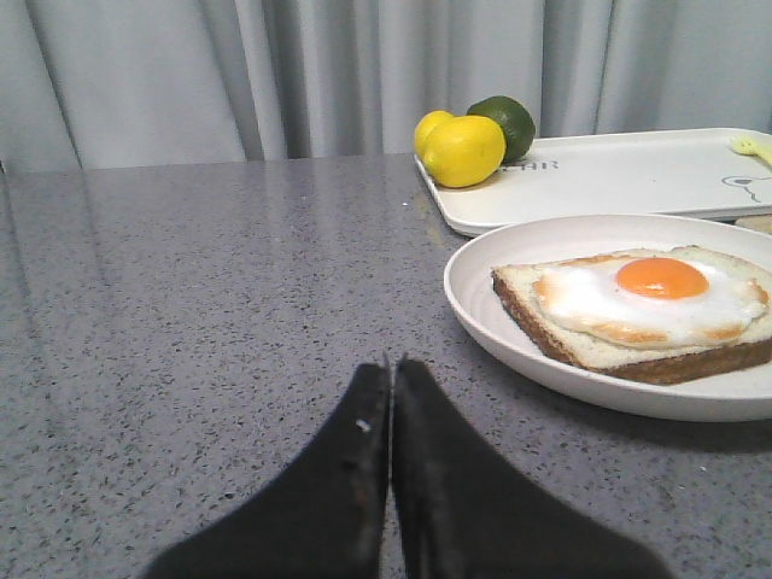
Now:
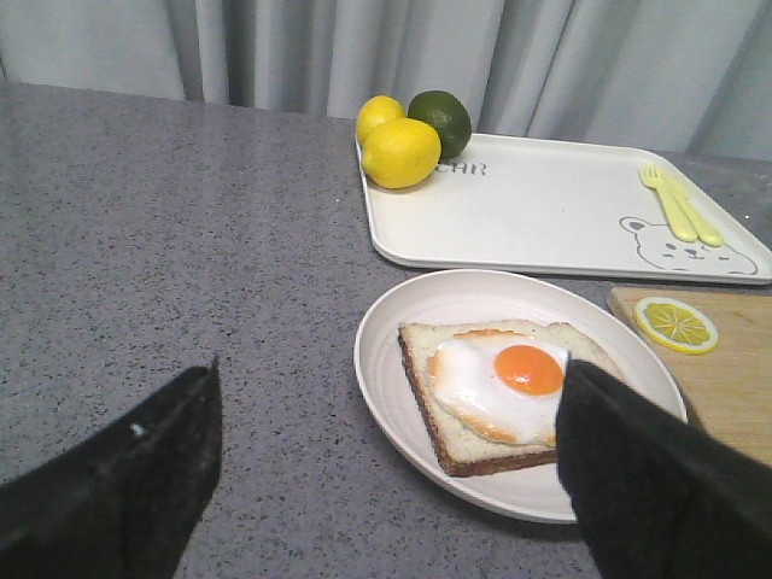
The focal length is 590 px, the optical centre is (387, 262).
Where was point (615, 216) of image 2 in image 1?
[715, 178]
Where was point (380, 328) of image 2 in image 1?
[469, 278]
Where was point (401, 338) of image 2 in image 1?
[496, 280]
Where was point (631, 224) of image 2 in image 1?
[737, 181]
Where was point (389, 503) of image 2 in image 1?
[517, 432]
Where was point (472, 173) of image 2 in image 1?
[543, 168]
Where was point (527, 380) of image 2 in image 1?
[662, 287]
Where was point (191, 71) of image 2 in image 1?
[249, 135]
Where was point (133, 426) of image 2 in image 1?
on the gripper
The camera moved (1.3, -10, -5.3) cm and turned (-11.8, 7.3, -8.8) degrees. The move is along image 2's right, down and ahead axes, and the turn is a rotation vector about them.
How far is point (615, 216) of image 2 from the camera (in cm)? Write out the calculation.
Same point in image 1: (715, 178)
Lens distortion: small
Without the rotation = (715, 178) rotated by (11.8, -7.3, 8.8) degrees = (652, 104)
Disparity in y = 104 - 216 = -112 px
Pixels from centre = 104 - 262 = -158 px
Depth = (focal length * move down - pixels from centre * move ahead) / disparity = (590 * (-10) - (-158) * (-5.3)) / (-112) = (-5900 - 837.4) / (-112) = -6737.4 / (-112) = 60.2 cm
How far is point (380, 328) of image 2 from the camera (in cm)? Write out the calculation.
Same point in image 1: (469, 278)
Lens distortion: small
Without the rotation = (469, 278) rotated by (11.8, -7.3, 8.8) degrees = (400, 163)
Disparity in y = 163 - 328 = -165 px
Pixels from centre = 163 - 262 = -99 px
Depth = (focal length * move down - pixels from centre * move ahead) / disparity = (590 * (-10) - (-99) * (-5.3)) / (-165) = (-5900 - 524.7) / (-165) = -6424.7 / (-165) = 38.9 cm
